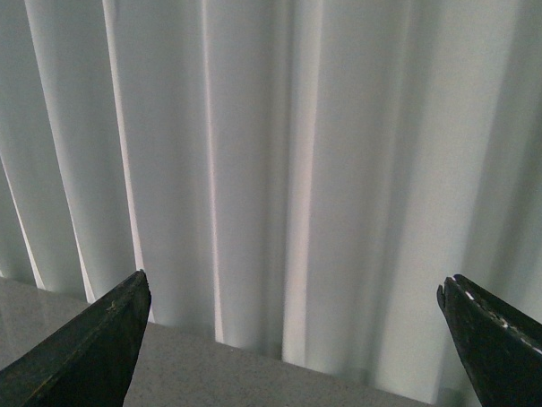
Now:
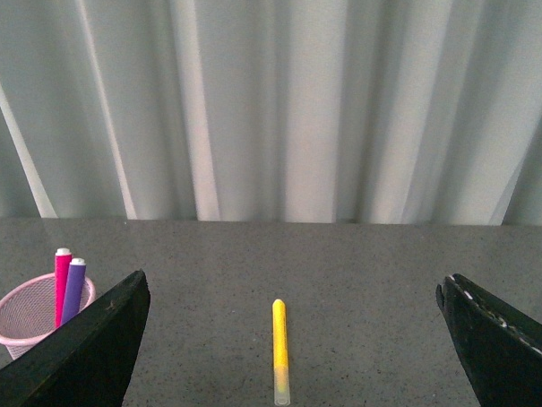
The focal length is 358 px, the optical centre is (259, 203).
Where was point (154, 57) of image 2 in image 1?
[267, 216]
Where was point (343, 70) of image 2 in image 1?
[461, 264]
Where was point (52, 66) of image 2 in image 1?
[180, 208]
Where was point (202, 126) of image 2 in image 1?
[301, 287]
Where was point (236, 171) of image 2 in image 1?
[328, 332]
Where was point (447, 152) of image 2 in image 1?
out of view
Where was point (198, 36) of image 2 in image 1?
[310, 213]
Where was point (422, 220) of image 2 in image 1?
out of view
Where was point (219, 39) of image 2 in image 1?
[331, 217]
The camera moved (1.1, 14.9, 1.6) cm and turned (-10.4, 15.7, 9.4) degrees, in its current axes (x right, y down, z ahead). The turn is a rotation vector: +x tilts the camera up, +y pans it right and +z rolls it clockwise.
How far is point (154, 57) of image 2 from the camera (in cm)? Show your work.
Match in image 1: (267, 216)
Lens distortion: small
Without the rotation = (267, 216) rotated by (10.4, -15.7, -9.4) degrees = (163, 157)
Shift in y = 157 − 57 = 100 px
Pixels from centre = 157 − 203 = -46 px
Depth = (focal length × move down − pixels from centre × move ahead) ÷ shift = (358 × 14.9 − (-46) × 1.6) ÷ 100 = (5334.2 − (-73.6)) ÷ 100 = 5407.8 ÷ 100 = 54.1 cm
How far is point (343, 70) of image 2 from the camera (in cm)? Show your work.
Match in image 1: (461, 264)
Lens distortion: small
Without the rotation = (461, 264) rotated by (10.4, -15.7, -9.4) degrees = (347, 173)
Shift in y = 173 − 70 = 103 px
Pixels from centre = 173 − 203 = -30 px
Depth = (focal length × move down − pixels from centre × move ahead) ÷ shift = (358 × 14.9 − (-30) × 1.6) ÷ 103 = (5334.2 − (-48)) ÷ 103 = 5382.2 ÷ 103 = 52.3 cm
